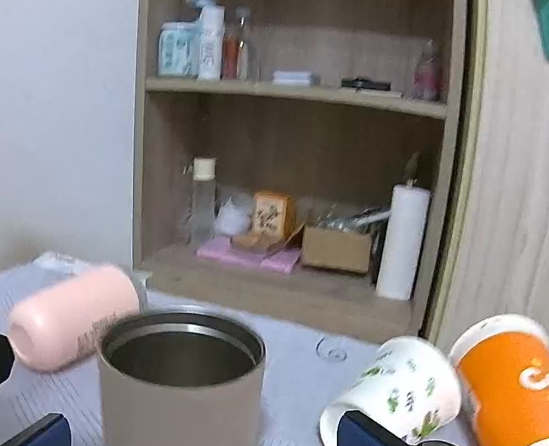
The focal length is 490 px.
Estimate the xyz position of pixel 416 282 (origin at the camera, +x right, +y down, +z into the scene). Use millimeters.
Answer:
(228, 89, 777)

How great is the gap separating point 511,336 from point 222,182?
2.549ft

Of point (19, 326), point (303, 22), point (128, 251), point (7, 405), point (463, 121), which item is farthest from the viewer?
point (128, 251)

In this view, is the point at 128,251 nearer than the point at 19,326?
No

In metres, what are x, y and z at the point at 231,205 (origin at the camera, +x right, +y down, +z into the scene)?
(-0.082, -0.034, 0.956)

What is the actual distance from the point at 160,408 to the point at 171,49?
0.665 meters

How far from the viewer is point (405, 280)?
0.771 metres

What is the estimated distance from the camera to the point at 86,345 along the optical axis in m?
0.348

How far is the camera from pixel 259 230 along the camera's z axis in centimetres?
94.0

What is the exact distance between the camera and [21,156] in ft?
4.076

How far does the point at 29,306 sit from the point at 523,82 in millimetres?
588

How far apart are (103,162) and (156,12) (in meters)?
0.532

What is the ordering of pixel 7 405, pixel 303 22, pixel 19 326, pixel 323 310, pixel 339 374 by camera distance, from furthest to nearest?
1. pixel 303 22
2. pixel 323 310
3. pixel 339 374
4. pixel 19 326
5. pixel 7 405

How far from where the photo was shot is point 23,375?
32.7 centimetres

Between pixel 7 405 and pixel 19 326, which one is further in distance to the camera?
pixel 19 326

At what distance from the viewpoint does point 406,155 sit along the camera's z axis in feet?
3.046

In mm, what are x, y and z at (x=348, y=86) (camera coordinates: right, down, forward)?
(127, -229, 815)

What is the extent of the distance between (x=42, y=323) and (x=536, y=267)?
0.577 m

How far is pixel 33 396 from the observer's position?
1.004ft

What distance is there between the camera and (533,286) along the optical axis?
59.7 cm

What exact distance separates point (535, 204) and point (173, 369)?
523 millimetres

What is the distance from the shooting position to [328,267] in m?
0.841

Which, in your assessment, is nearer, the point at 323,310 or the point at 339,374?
the point at 339,374
